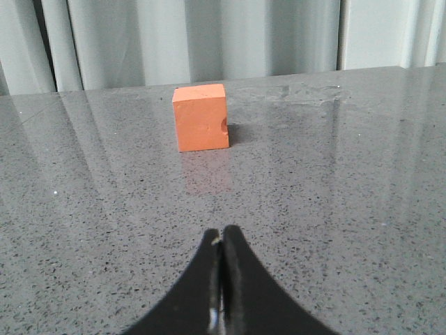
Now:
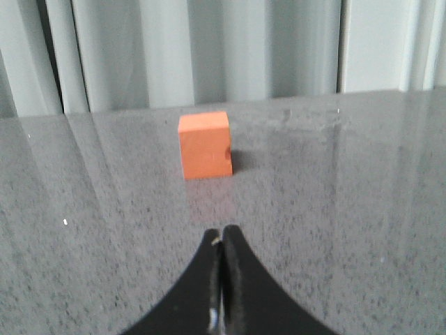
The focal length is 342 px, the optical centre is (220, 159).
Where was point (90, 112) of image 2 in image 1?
[84, 90]
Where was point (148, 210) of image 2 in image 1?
[142, 181]
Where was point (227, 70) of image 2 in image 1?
[224, 46]
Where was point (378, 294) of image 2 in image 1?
[380, 255]
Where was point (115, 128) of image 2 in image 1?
[109, 105]
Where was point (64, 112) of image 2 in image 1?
[57, 91]
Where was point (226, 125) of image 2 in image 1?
[223, 96]
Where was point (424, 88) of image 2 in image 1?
[426, 65]
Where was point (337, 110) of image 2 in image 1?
[337, 86]
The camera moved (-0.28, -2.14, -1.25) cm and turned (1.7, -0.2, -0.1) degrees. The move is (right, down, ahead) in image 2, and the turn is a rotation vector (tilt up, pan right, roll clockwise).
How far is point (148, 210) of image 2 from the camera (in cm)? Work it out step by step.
In image 1: (142, 181)
Lens distortion: small
Corrected for the turn = (142, 181) rotated by (-1.7, 0.2, 0.1) degrees = (143, 191)
Parallax in y = 191 - 210 = -19 px
Pixels from centre = 191 - 159 = 32 px
Depth = (focal length * move down - pixels from centre * move ahead) / parallax = (342 * (-2.14) - 32 * (-1.25)) / (-19) = (-731.88 - (-40)) / (-19) = -691.88 / (-19) = 36.4 cm
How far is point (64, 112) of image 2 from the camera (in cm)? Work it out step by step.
In image 1: (57, 91)
Lens distortion: small
Corrected for the turn = (57, 91) rotated by (-1.7, 0.2, 0.1) degrees = (59, 101)
Parallax in y = 101 - 112 = -11 px
Pixels from centre = 101 - 159 = -58 px
Depth = (focal length * move down - pixels from centre * move ahead) / parallax = (342 * (-2.14) - (-58) * (-1.25)) / (-11) = (-731.88 - 72.5) / (-11) = -804.38 / (-11) = 73.1 cm
